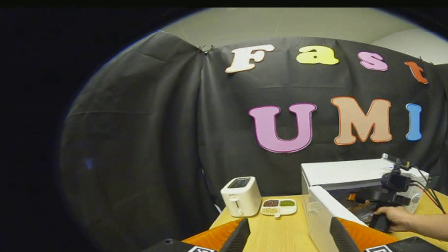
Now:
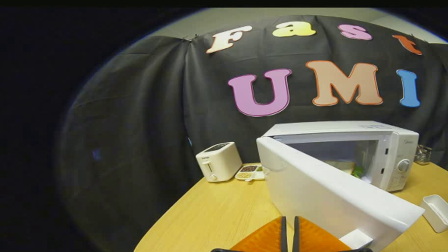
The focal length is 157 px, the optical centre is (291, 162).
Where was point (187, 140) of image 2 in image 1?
[200, 170]
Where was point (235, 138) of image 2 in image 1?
[254, 172]
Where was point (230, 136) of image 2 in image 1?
[248, 170]
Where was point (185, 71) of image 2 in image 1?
[200, 90]
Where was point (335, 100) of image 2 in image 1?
[353, 139]
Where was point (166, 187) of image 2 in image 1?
[180, 218]
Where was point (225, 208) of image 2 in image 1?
[264, 247]
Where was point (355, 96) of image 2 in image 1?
[370, 134]
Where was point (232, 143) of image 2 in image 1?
[254, 179]
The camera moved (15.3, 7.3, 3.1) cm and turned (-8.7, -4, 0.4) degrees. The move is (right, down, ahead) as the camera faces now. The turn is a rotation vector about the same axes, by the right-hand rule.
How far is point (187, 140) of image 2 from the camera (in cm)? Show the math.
Same point in image 1: (200, 170)
Lens distortion: too large to triangulate
Depth by eye ≈ 72.3 cm
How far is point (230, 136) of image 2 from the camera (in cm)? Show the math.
Same point in image 1: (248, 170)
Lens distortion: too large to triangulate
Depth by eye ≈ 76.0 cm
